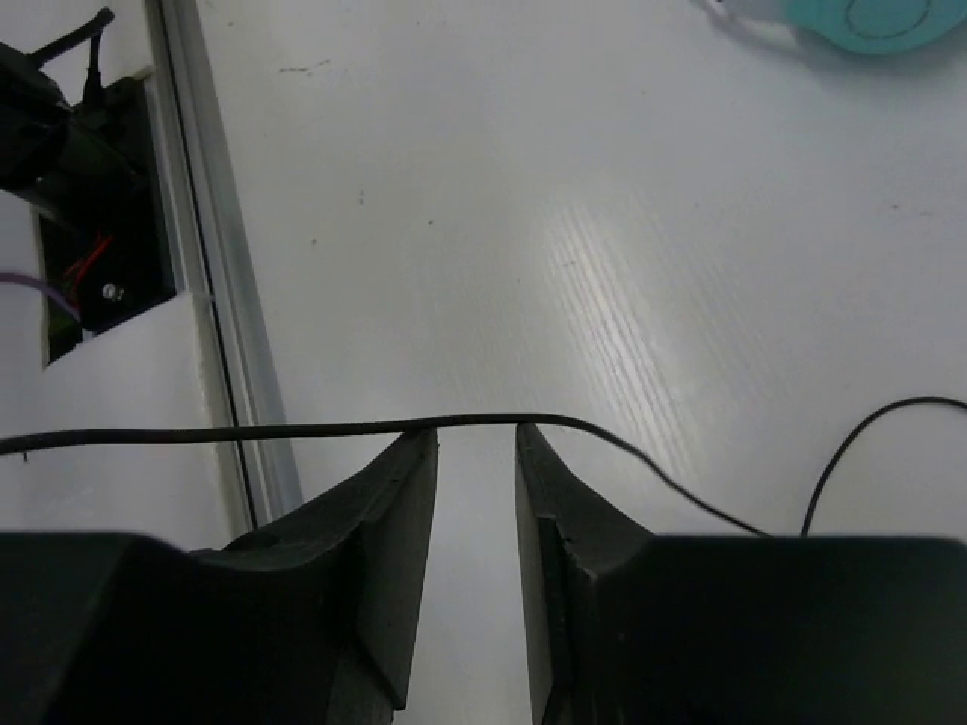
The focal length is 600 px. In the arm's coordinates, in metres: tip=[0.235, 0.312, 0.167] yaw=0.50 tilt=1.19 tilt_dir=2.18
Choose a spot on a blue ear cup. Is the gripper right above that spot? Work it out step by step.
Blue ear cup: pixel (861, 26)
Going straight down, the gripper lands at: (571, 489)
Offset right in the picture ≈ 0.153 m
Offset up in the picture ≈ 0.207 m
Picture right, in the arm's axes = (cos(yaw), sin(yaw)) = (cos(0.50), sin(0.50)) = (0.878, 0.479)
Picture up, in the arm's axes = (-sin(yaw), cos(yaw)) = (-0.479, 0.878)
Move = offset right · picture right + offset up · picture up = 0.153 · (0.878, 0.479) + 0.207 · (-0.479, 0.878) = (0.035, 0.255) m
Goal = tip + move = (0.235, 0.312) + (0.035, 0.255) = (0.270, 0.567) m
Length of the move = √(0.035² + 0.255²) = 0.257 m
Lined up (within 0.02 m)? 0.257 ≥ 0.02, so no
